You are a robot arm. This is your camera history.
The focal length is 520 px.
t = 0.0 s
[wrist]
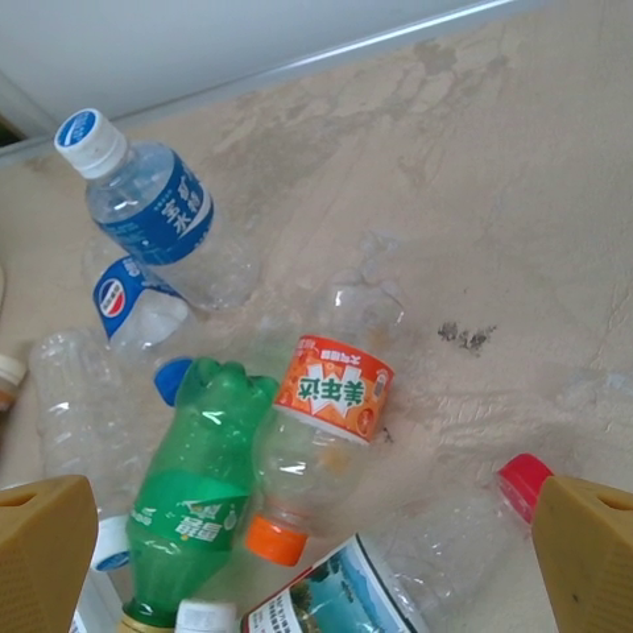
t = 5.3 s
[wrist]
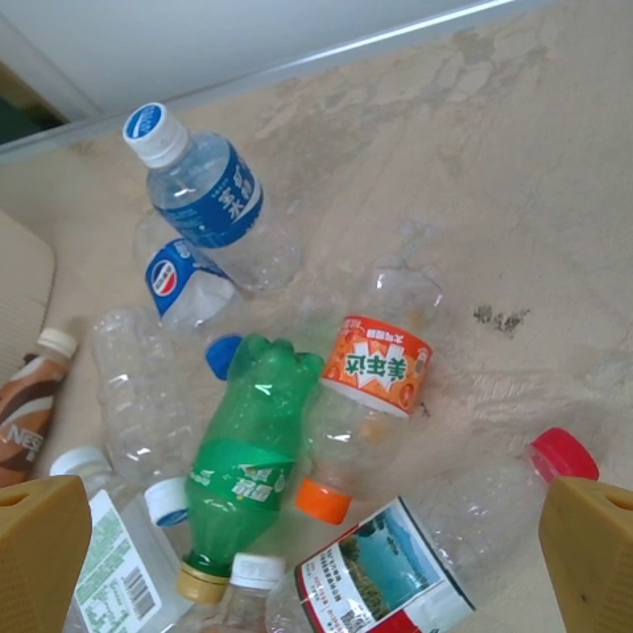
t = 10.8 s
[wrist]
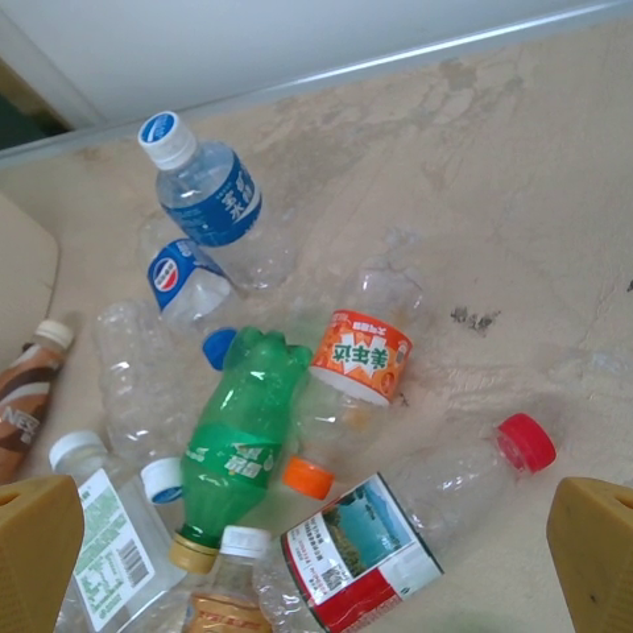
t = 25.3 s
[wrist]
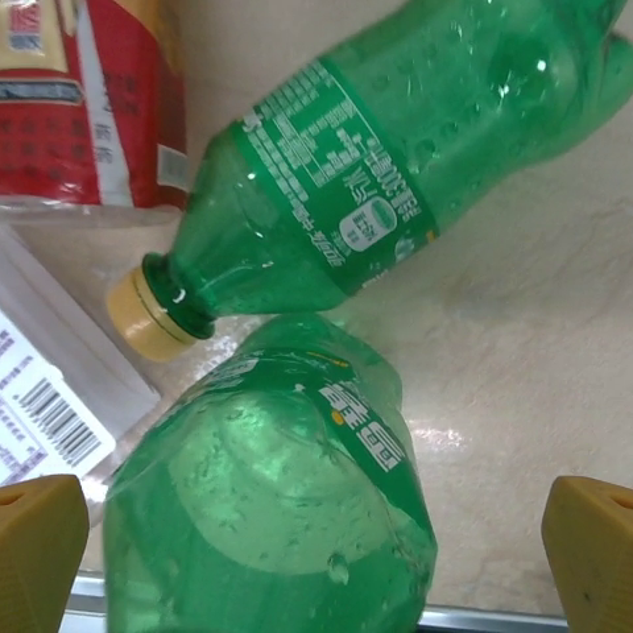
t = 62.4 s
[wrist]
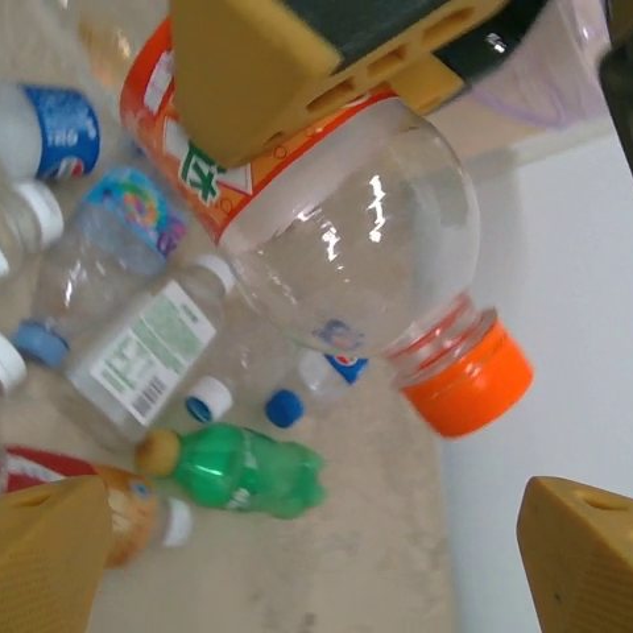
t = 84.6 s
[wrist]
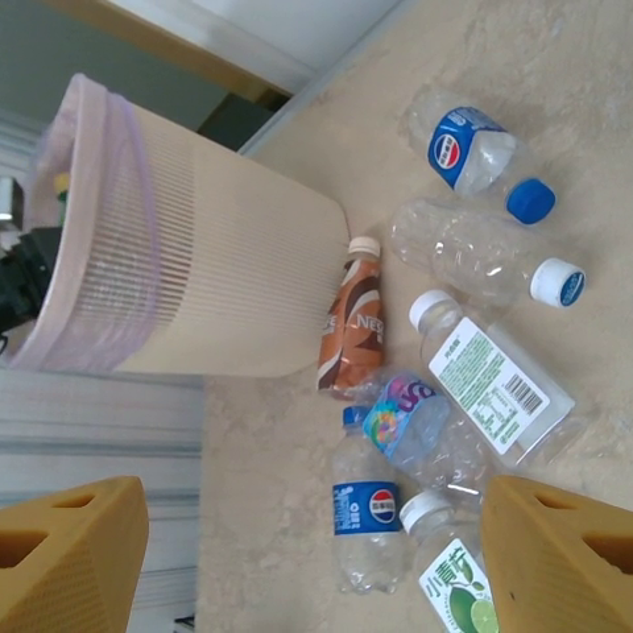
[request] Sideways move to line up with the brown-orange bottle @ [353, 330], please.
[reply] right 1.4 inches
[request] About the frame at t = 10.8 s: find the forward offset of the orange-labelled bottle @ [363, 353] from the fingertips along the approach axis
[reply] 8.0 inches
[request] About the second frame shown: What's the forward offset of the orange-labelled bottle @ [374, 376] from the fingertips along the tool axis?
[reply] 6.7 inches
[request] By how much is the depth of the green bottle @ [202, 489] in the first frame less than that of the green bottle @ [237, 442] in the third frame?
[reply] 2.0 inches
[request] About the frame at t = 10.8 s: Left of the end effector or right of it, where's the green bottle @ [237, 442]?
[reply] left
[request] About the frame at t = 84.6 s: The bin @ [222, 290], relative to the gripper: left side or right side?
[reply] left
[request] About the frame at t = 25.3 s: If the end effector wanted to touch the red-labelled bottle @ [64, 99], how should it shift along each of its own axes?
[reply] left 2.5 inches, up 2.4 inches, forward 2.9 inches
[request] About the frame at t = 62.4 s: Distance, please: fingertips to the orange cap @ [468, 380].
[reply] 1.8 inches
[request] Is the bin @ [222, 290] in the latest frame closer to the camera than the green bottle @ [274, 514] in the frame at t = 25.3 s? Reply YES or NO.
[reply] NO
